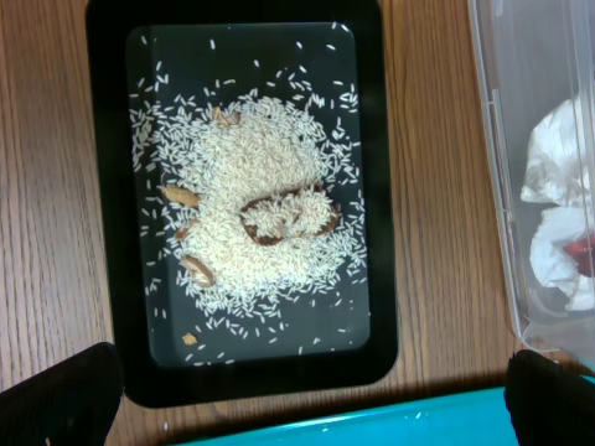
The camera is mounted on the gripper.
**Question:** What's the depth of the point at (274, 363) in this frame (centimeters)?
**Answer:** 30.6 cm.

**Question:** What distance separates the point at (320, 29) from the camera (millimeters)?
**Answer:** 298 mm.

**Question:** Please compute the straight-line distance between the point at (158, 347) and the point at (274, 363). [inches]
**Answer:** 3.4 in.

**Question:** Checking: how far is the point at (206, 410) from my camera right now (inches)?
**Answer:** 12.0 in.

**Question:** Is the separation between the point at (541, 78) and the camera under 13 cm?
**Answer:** No.

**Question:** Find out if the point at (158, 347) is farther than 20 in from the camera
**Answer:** No.

